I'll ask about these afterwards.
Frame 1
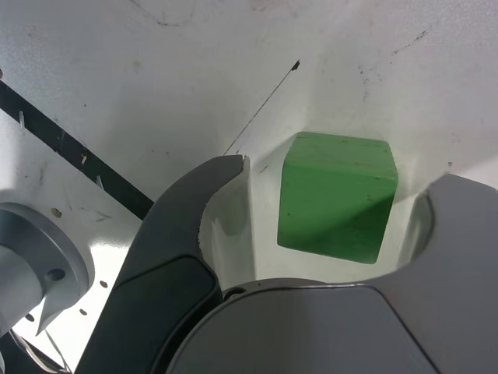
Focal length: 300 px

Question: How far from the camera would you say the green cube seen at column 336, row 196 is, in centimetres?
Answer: around 10.7 centimeters

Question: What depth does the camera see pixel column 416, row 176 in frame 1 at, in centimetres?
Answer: around 14.0 centimeters

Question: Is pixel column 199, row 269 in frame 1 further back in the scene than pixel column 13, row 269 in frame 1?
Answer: nope

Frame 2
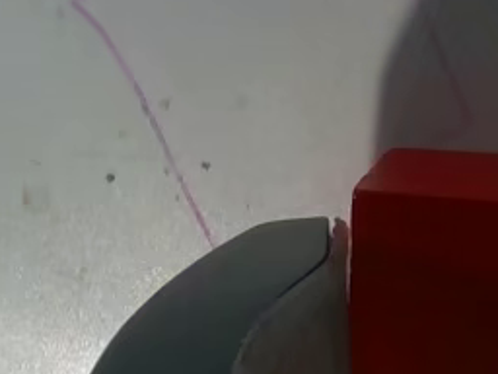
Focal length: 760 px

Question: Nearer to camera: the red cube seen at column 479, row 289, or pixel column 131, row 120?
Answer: the red cube seen at column 479, row 289

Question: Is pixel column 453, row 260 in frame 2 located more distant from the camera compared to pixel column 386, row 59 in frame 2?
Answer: nope

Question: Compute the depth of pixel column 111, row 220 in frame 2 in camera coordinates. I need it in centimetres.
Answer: around 17.2 centimeters

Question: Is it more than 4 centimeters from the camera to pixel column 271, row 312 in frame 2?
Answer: yep

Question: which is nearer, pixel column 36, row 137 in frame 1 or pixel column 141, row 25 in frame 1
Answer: pixel column 141, row 25 in frame 1

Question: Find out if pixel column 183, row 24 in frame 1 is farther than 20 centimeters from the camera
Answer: nope

